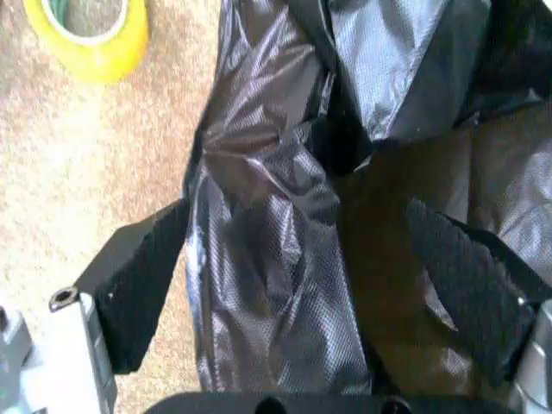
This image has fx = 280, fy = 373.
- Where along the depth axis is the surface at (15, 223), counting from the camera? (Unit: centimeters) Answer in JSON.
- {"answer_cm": 32.2}
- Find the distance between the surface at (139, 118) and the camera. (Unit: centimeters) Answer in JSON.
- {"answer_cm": 36.5}
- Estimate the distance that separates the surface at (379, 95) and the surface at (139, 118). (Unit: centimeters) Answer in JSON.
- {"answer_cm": 32.8}
